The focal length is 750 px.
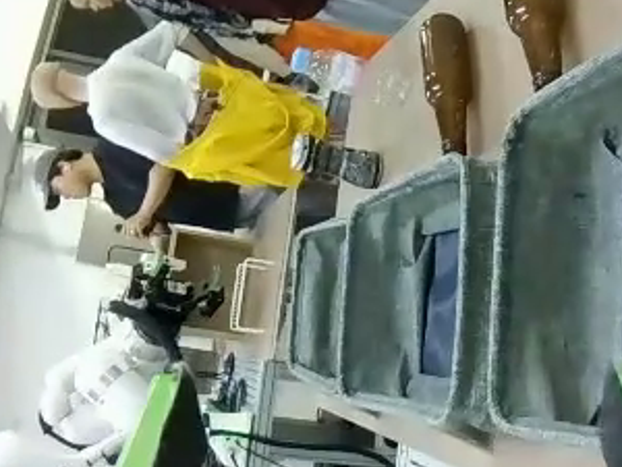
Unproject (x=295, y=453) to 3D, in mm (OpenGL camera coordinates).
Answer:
(-59, -724, -2416)

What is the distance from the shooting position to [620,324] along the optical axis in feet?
1.564

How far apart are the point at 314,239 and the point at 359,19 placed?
4.533 feet

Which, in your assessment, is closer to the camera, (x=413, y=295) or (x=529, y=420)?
(x=529, y=420)

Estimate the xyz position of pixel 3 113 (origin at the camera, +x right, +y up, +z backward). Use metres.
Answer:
(-2.287, 0.855, -5.212)

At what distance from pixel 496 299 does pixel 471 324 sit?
7.0 cm

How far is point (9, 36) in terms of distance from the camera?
15.968 ft

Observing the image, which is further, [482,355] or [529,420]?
[482,355]

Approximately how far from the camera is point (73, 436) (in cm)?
229.9

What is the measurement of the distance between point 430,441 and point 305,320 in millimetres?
394

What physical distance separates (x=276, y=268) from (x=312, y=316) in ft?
4.545

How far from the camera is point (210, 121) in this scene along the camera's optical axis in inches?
101.76

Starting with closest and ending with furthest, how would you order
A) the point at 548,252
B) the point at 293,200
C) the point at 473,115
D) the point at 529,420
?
the point at 529,420
the point at 548,252
the point at 473,115
the point at 293,200

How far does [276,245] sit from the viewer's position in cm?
259.1

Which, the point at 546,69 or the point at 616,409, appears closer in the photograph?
the point at 616,409

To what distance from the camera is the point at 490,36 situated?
2.591 feet

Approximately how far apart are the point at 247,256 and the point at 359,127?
5.331 feet

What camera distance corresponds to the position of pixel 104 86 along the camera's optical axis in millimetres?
2518

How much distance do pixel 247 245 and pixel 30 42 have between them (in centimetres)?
302.7

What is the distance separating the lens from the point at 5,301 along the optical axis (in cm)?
545.5

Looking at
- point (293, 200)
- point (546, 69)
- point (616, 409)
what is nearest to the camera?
point (616, 409)

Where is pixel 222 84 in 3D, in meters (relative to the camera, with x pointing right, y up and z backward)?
(-0.316, 0.523, -2.614)

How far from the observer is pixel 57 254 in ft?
18.329
